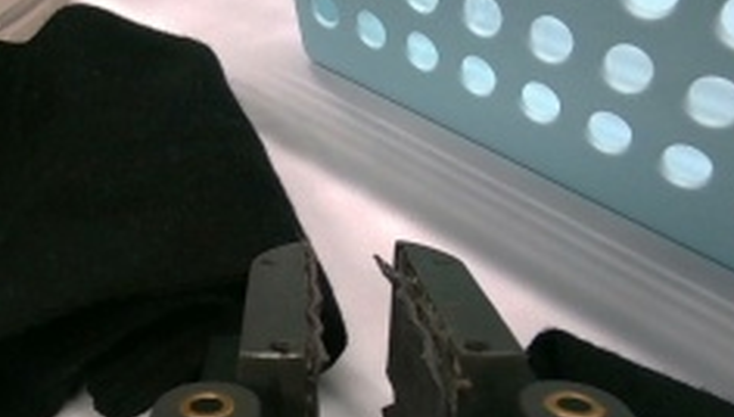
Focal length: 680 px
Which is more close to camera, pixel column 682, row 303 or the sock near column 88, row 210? The sock near column 88, row 210
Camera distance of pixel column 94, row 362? Approximately 9.9 centimeters
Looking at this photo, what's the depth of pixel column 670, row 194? Approximately 13.6 centimeters
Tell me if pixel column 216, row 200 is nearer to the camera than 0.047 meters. No
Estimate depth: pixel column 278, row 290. Approximately 7.7 centimeters
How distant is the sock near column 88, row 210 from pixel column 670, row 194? Approximately 10.7 centimeters
